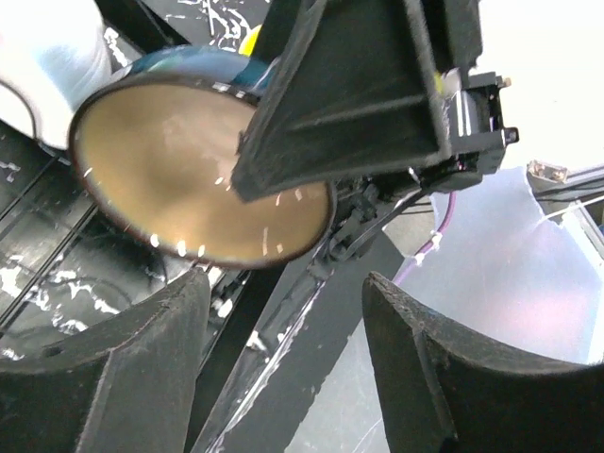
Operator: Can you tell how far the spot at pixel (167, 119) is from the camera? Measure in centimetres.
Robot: 18.9 centimetres
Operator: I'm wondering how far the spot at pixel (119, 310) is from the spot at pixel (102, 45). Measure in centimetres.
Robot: 17.2 centimetres
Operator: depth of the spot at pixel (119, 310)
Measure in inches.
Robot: 11.2 inches
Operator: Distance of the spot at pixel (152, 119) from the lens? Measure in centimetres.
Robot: 18.7 centimetres
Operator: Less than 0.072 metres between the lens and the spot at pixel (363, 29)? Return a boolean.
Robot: false
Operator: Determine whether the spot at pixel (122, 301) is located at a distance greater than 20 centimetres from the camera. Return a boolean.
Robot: true
